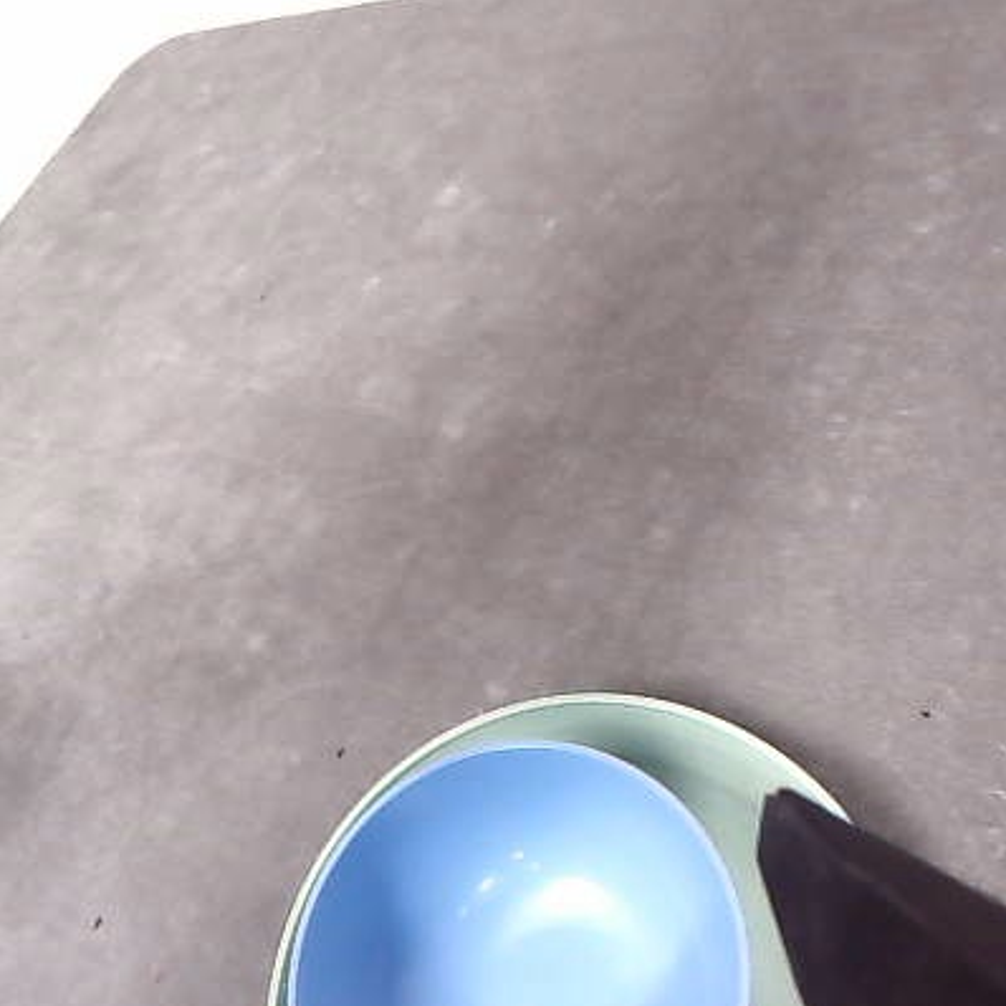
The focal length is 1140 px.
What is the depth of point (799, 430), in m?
0.447
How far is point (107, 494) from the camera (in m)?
0.638
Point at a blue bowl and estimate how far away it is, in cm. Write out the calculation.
Location: (519, 987)
Edge pixels: (294, 954), (746, 954)
Apparent size = 746 − 294 = 452 px
Actual size ≈ 13.5 cm
Distance = focal length × actual size ÷ apparent size = 1140 × 13.5 ÷ 452 = 34.0 cm
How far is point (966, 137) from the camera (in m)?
0.492
